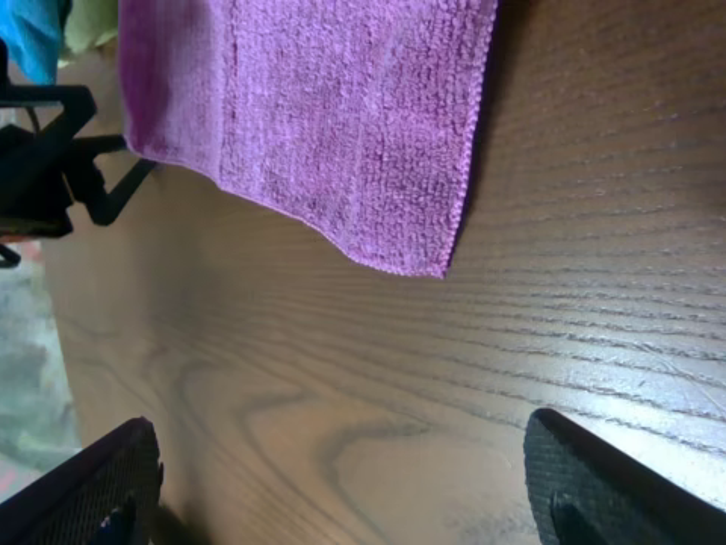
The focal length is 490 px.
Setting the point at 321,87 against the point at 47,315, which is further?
the point at 47,315

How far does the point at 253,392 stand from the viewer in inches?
12.53

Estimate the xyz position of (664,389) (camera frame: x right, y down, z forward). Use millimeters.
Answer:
(81, 32, 137)

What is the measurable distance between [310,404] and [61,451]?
1.12 m

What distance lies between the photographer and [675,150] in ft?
0.41

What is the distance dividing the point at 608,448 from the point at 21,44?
48.7 centimetres

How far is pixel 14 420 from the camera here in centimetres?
103.5

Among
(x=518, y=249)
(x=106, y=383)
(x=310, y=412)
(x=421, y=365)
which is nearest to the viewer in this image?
(x=518, y=249)

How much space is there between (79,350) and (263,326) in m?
0.59

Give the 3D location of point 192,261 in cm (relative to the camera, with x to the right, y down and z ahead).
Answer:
(-12.4, -0.8, 35.1)

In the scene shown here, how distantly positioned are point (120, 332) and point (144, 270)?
0.468 ft

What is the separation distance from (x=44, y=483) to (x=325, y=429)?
0.684 ft

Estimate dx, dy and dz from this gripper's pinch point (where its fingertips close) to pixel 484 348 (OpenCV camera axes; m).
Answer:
(0.049, -0.007, 0.083)

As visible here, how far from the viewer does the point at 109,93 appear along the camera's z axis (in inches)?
16.61

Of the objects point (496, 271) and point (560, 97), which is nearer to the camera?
point (560, 97)

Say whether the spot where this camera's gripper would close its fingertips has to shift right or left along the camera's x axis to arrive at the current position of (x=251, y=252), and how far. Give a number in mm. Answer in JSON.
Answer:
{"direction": "left", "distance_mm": 60}

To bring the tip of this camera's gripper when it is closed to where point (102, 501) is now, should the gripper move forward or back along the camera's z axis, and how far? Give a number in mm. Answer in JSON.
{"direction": "back", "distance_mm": 23}

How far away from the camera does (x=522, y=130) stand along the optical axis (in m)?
0.15

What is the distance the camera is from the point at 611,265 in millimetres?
141

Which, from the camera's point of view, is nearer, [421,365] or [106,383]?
[421,365]

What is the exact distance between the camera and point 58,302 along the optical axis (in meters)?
0.80

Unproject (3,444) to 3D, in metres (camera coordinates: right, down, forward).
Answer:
(-0.791, 0.379, 1.023)

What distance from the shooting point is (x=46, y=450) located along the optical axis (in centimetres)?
107.6

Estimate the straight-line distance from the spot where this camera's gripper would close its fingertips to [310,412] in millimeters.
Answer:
182

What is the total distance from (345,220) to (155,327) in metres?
0.30

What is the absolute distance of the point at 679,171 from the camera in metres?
0.12

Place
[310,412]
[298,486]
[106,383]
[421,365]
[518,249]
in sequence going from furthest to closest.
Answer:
1. [106,383]
2. [298,486]
3. [310,412]
4. [421,365]
5. [518,249]
